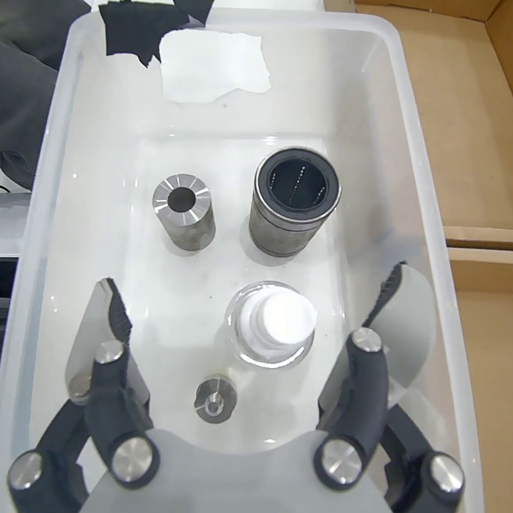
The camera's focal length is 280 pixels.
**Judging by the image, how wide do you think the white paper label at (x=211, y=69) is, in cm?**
4.5 cm

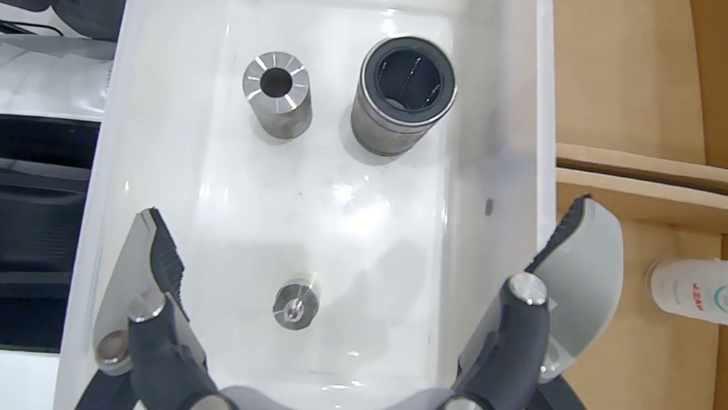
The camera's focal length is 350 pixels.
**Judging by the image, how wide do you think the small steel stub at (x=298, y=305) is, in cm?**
2.4 cm

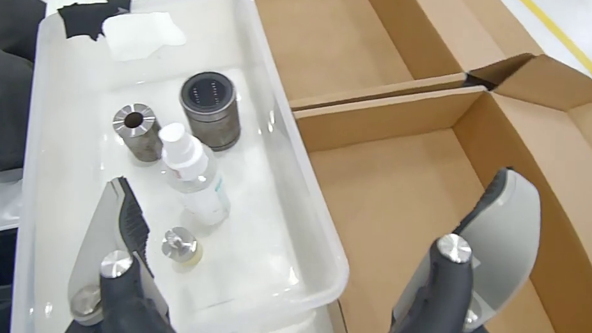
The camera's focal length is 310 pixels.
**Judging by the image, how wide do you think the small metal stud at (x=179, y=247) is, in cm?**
2.8 cm

